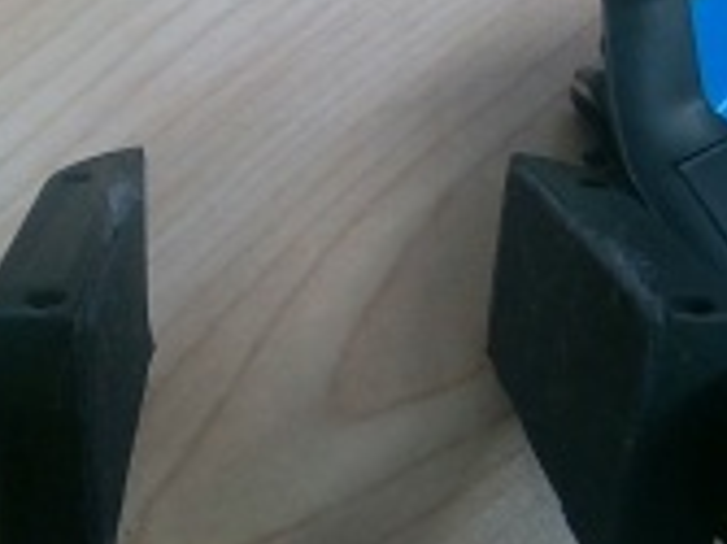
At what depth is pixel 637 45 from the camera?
0.088 meters

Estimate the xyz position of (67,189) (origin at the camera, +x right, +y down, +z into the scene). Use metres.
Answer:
(-0.029, -0.008, 0.090)

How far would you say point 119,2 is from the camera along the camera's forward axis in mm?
131

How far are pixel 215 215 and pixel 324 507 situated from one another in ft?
0.127

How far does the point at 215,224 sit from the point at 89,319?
1.86 inches

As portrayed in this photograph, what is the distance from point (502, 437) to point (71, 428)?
0.058m

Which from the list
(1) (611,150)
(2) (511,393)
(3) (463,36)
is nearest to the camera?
(1) (611,150)

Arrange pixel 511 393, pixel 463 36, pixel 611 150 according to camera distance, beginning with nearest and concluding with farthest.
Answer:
pixel 611 150
pixel 511 393
pixel 463 36

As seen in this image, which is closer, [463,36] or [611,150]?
[611,150]

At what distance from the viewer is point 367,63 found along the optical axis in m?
0.131

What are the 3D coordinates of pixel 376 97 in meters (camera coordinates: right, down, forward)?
(0.001, -0.024, 0.129)

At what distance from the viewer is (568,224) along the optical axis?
0.085m

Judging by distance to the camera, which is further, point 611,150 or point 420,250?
point 420,250

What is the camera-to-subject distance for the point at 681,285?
2.98 inches

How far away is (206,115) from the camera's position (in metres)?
0.126

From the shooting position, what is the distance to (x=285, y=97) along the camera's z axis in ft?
0.420

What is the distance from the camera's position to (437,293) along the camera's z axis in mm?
121

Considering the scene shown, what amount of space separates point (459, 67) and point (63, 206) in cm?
6.5

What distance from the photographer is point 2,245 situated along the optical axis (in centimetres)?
11.7

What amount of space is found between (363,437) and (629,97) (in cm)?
5.0

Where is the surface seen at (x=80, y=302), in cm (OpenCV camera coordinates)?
(-2.2, 0.2, 7.3)
